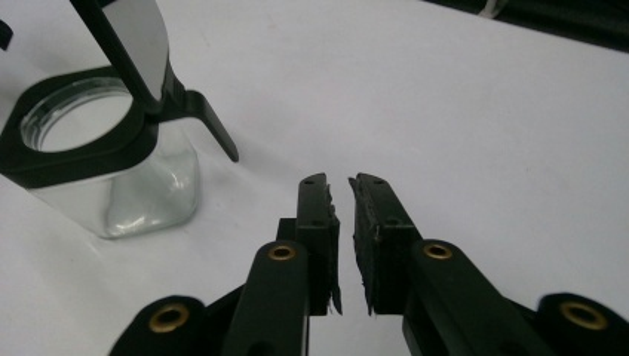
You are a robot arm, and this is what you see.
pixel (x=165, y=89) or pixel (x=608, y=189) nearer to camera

pixel (x=165, y=89)

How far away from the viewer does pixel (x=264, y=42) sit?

33.4 cm

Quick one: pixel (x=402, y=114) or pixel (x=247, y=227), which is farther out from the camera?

pixel (x=402, y=114)

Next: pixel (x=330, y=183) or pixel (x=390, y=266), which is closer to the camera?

pixel (x=390, y=266)

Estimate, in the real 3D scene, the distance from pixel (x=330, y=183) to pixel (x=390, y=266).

15.7 cm

